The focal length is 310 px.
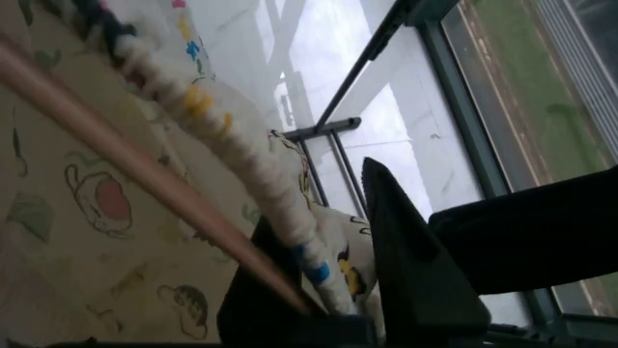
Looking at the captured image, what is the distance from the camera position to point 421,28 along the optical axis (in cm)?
156.5

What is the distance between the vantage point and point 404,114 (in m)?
1.382

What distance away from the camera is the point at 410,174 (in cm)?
129.4

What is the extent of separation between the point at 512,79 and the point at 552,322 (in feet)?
3.184

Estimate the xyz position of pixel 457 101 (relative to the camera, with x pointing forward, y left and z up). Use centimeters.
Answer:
(142.4, -68.6, 33.5)

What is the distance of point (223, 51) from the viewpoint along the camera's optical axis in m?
1.189

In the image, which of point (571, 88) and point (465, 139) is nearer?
point (571, 88)

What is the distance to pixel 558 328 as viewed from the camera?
1172mm

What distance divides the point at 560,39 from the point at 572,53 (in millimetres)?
66

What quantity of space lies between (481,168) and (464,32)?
24.34 inches

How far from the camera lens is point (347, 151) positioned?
4.074 feet

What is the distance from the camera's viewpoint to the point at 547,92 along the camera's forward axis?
110.9cm

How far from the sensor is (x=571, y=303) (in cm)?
119.8

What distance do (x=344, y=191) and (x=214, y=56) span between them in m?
0.708

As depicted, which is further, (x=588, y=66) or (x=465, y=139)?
(x=465, y=139)

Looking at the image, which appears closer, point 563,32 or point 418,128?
point 563,32

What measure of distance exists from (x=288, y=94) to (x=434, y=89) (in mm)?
731

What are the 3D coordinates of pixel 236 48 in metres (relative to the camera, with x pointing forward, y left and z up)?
(1.206, 0.278, 0.486)

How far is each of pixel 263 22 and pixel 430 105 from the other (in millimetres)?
828

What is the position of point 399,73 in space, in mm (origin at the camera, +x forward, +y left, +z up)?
(1450, -427, 466)

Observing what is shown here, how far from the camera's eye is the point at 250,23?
1.246 meters
